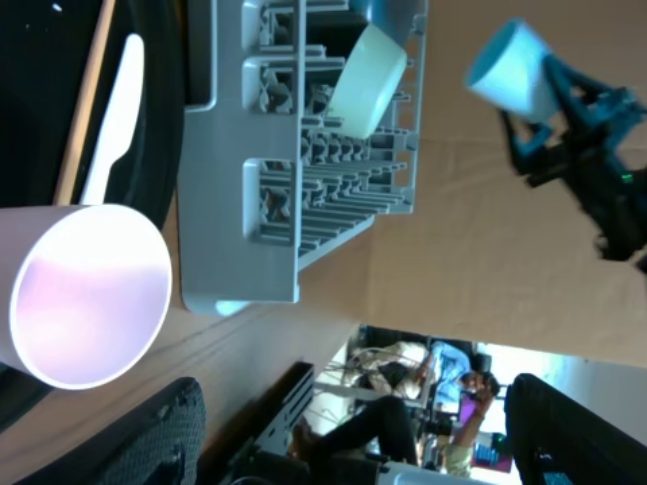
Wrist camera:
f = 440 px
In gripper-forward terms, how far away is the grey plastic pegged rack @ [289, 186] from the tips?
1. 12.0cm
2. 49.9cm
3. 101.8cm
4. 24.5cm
4.
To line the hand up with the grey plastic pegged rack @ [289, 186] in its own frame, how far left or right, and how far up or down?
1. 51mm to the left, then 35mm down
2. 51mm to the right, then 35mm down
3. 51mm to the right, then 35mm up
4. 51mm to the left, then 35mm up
1.
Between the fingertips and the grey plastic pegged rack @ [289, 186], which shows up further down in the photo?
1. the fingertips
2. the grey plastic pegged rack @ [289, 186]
1.
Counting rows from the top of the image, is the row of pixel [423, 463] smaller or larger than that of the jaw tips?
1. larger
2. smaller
1.
